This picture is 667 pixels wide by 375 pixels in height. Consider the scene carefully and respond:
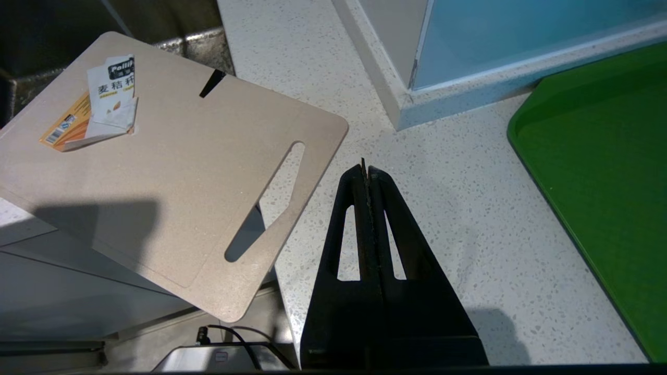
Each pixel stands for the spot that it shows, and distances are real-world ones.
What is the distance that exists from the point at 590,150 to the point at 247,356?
2.869 feet

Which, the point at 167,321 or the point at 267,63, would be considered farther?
the point at 167,321

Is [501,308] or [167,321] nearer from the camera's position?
[501,308]

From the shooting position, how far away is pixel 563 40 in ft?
1.153

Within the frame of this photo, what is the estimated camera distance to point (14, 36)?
643mm

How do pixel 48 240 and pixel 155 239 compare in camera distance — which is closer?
pixel 155 239

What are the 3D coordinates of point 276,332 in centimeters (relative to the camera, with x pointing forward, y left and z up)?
(111.4, 20.0, -47.6)

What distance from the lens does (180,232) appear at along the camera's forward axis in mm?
337

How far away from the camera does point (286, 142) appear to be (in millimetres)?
375

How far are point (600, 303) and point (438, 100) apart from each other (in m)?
0.236

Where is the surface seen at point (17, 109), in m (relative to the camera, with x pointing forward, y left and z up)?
(0.680, 0.657, 0.166)

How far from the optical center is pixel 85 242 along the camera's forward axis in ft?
1.105

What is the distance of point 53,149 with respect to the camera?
0.384 metres

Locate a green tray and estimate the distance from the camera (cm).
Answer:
[598,182], 34.2 cm

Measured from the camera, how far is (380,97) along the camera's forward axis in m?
0.395

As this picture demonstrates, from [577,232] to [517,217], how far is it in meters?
0.051

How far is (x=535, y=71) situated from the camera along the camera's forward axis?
360 mm

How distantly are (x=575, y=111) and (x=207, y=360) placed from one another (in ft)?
3.116
